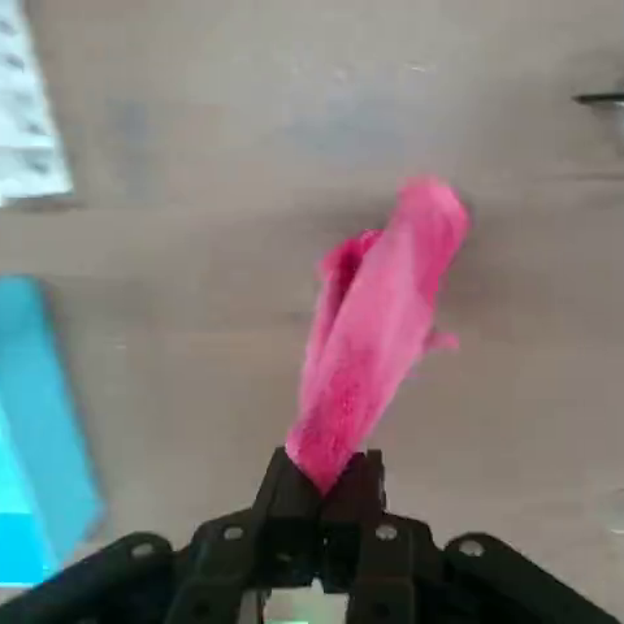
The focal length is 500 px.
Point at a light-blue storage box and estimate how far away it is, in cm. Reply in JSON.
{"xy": [9, 432], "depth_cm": 46.5}
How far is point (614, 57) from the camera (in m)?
0.409
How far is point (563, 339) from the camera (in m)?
0.494
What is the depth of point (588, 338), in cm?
49.2
